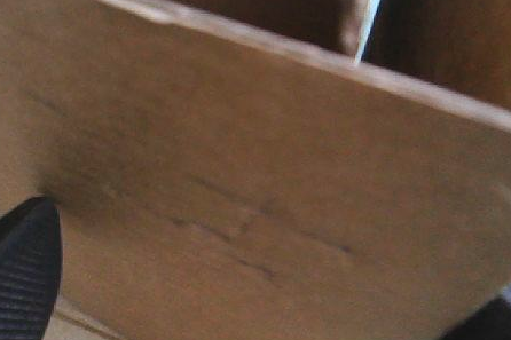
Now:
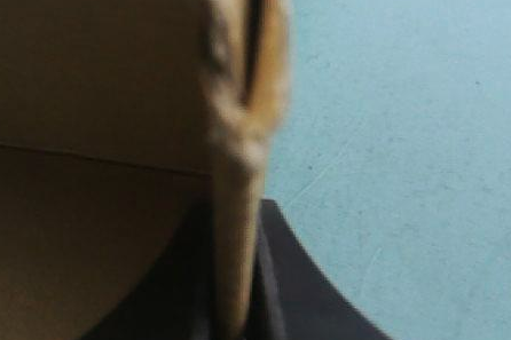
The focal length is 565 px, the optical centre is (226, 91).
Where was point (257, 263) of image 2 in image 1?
on the gripper
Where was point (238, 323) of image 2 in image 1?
on the gripper
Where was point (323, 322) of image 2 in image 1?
on the gripper
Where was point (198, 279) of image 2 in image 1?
on the gripper
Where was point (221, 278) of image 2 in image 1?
on the gripper
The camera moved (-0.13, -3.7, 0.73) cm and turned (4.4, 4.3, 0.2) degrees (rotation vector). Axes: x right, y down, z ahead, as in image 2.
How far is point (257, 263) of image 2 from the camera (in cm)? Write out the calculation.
In image 1: it moves with the camera, so can't triangulate
Depth by eye ≈ 9.3 cm
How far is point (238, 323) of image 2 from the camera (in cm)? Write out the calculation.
In image 1: it moves with the camera, so can't triangulate
Depth by eye ≈ 9.3 cm
